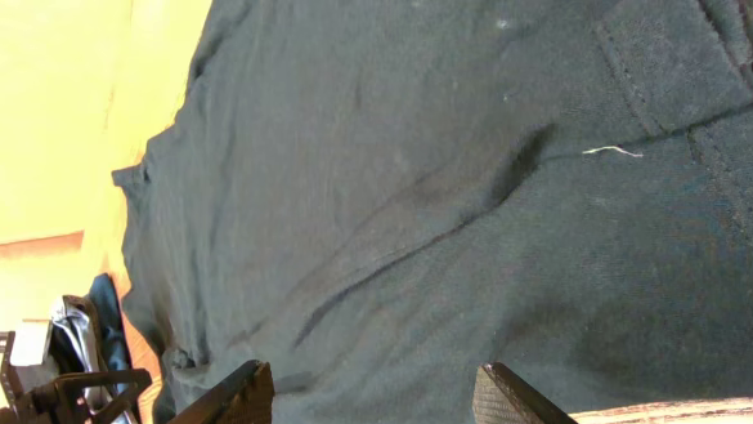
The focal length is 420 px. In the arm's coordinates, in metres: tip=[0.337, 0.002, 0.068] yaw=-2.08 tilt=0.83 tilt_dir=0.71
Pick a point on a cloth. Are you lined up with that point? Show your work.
Cloth: pixel (389, 237)
Where the gripper would land if lowered straight down: (532, 302)
Gap right in the picture: about -0.074 m
Gap up in the picture: about 0.013 m
Picture right, in the arm's axes = (cos(yaw), sin(yaw)) = (cos(-2.08), sin(-2.08)) = (-0.487, -0.873)
Picture up, in the arm's axes = (-sin(yaw), cos(yaw)) = (0.873, -0.487)
Move = gap right * picture right + gap up * picture up = -0.074 * (-0.487, -0.873) + 0.013 * (0.873, -0.487) = (0.047, 0.058) m
New position = tip + move = (0.337, 0.002) + (0.047, 0.058) = (0.384, 0.060) m
Distance to move = sqrt(0.047^2 + 0.058^2) = 0.075 m
Lined up (within 0.02 m)? 0.075 >= 0.02, so no
